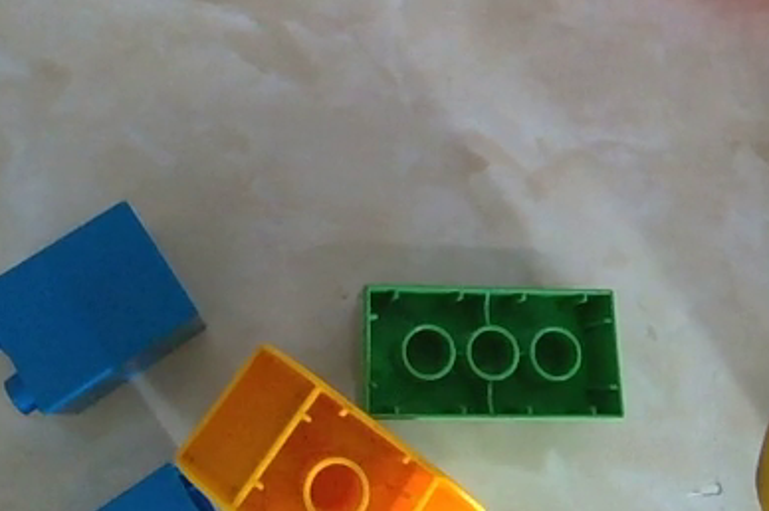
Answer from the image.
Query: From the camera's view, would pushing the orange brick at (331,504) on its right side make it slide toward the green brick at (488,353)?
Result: no
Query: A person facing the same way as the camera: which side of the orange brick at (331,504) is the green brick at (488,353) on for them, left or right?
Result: right
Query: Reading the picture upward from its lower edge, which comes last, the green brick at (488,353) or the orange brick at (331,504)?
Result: the green brick
